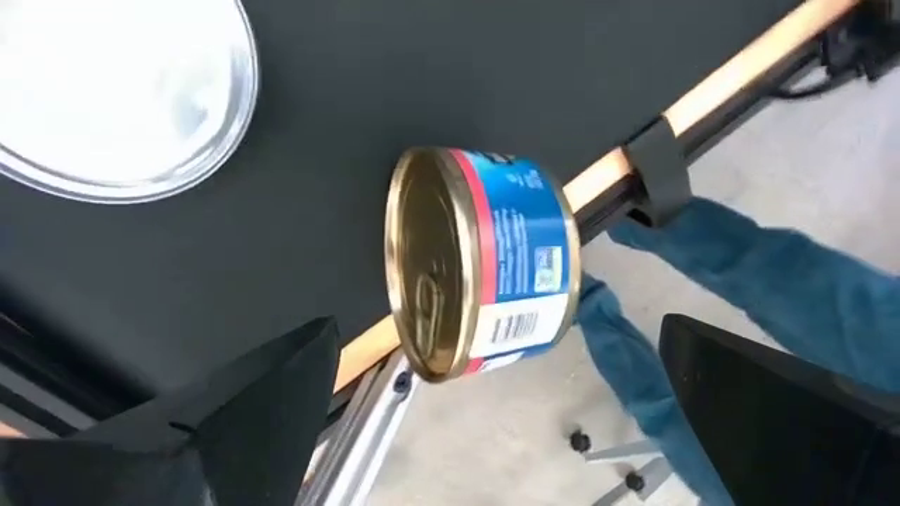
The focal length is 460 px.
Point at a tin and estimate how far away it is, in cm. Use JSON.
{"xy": [483, 260], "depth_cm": 13.0}
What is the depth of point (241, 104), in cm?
14.5
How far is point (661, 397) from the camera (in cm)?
75.8
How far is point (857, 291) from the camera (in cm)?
51.8
